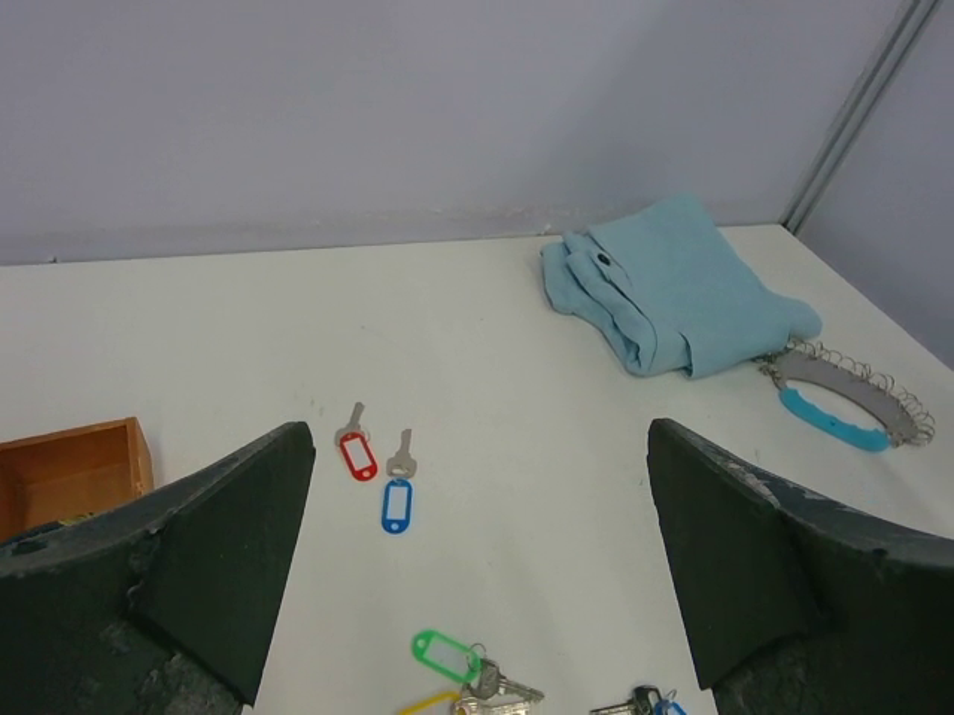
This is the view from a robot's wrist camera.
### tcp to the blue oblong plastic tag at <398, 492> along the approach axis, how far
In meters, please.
0.137m

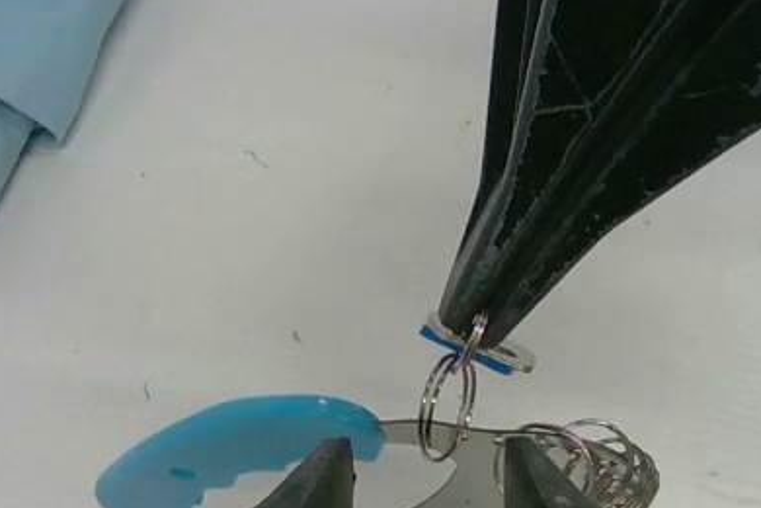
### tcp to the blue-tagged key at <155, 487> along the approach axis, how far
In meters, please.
0.015m

